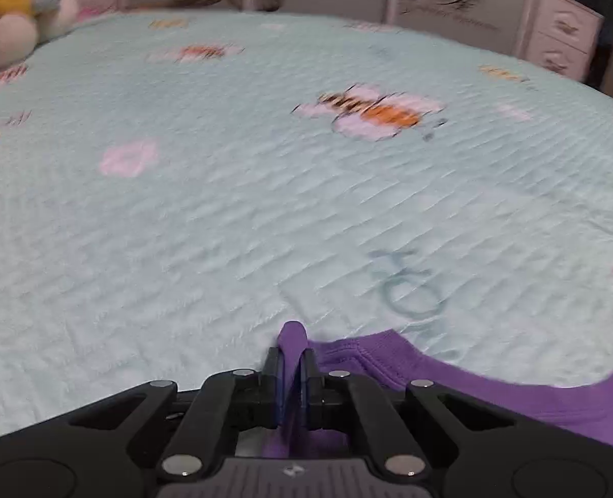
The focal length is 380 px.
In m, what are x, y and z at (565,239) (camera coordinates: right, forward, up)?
(0.221, 0.268, 0.010)

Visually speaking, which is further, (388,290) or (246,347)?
(388,290)

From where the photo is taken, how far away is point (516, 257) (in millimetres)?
242

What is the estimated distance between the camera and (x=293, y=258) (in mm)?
218

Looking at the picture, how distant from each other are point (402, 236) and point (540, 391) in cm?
13.0

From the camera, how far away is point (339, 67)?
1.658ft

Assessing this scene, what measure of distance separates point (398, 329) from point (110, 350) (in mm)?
146

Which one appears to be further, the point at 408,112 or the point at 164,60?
the point at 164,60

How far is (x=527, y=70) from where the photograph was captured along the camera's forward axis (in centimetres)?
78.8

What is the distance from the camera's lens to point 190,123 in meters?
0.33

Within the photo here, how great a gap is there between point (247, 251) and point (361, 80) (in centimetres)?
36.1

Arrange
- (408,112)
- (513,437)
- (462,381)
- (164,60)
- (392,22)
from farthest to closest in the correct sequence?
(392,22) → (164,60) → (408,112) → (462,381) → (513,437)

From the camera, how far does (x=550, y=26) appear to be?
137.5cm

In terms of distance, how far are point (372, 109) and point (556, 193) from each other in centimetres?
21.9

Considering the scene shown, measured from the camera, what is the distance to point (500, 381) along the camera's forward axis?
0.537ft

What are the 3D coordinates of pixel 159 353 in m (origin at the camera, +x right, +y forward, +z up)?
(-0.069, 0.165, -0.049)

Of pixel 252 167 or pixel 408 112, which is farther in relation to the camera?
pixel 408 112

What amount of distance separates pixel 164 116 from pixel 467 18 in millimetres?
1760

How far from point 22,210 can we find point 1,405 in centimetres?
15.8

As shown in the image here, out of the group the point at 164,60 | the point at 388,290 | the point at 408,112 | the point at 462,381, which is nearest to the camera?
the point at 462,381

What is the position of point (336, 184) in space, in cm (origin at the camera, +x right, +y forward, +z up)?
(2.2, 27.9, 4.8)

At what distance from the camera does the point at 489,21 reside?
57.15 inches

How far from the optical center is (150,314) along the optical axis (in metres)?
0.18
